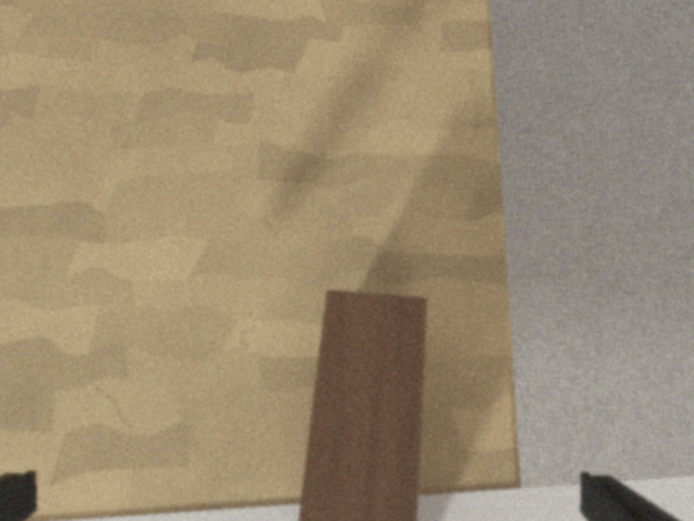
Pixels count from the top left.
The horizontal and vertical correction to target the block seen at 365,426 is 1.1 cm to the right and 1.1 cm up.
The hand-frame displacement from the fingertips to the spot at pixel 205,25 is 4.9 cm to the left, 13.0 cm up and 10.6 cm forward.
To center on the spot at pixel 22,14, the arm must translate left.
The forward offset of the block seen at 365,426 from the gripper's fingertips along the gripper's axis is 0.7 cm.
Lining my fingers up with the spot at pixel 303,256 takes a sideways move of 0.8 cm to the left.
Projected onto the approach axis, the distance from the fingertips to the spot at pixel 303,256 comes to 6.6 cm.
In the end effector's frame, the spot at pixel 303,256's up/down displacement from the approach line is 4.4 cm up.
